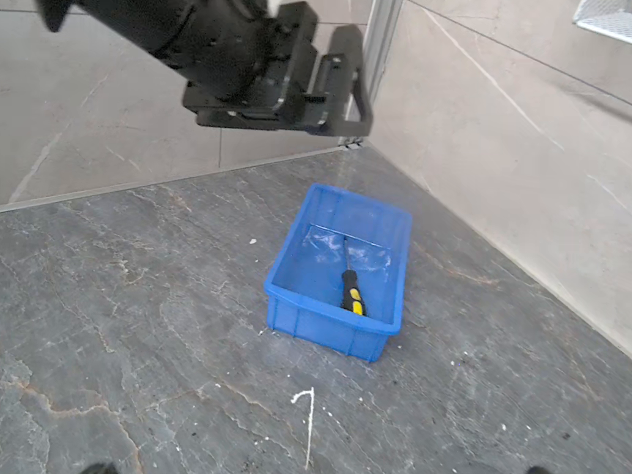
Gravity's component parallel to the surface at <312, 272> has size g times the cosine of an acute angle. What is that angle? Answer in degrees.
89 deg

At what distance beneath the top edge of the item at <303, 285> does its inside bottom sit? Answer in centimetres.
5.9 centimetres

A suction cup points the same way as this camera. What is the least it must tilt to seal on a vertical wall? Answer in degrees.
38 deg

